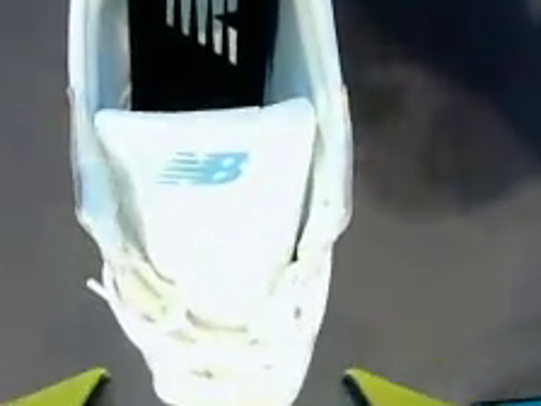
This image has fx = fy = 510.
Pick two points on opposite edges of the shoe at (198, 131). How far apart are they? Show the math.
True span ≈ 8.8 cm
Edges: (74, 139), (349, 122)
Span in the image = √((349 - 74)² + (139 - 122)²) = 276 px
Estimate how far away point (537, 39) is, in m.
0.228
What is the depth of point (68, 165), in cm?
26.6
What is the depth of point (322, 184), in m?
0.153
